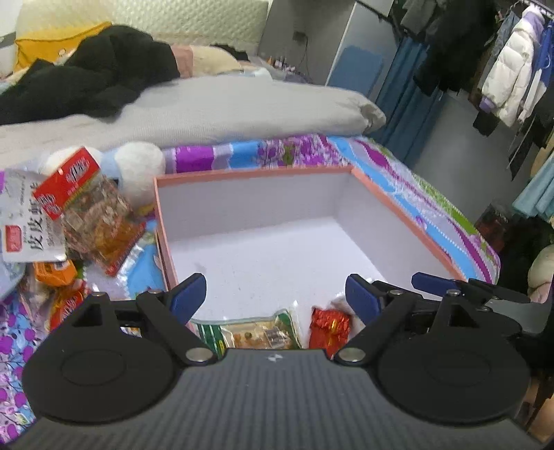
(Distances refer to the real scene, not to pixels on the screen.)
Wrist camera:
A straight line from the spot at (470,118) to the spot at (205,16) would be 2.22 metres long.
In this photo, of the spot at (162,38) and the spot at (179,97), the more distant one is the spot at (162,38).
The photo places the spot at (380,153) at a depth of 0.85 metres.
